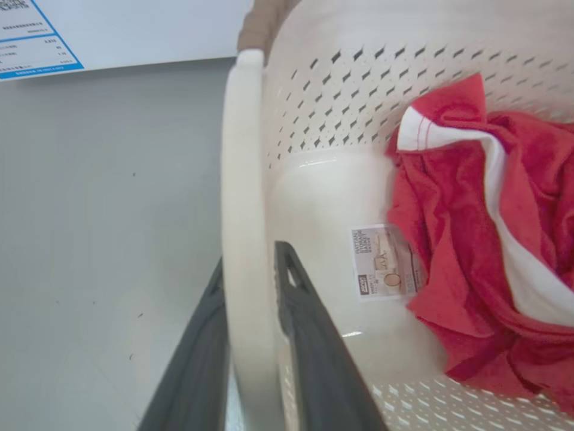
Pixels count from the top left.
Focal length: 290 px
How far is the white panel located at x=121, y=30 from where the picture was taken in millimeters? approximately 212 mm
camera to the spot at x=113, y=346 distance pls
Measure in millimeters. approximately 219 mm
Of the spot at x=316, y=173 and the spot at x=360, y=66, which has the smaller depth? the spot at x=360, y=66
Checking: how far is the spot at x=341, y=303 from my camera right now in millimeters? approximately 237 mm
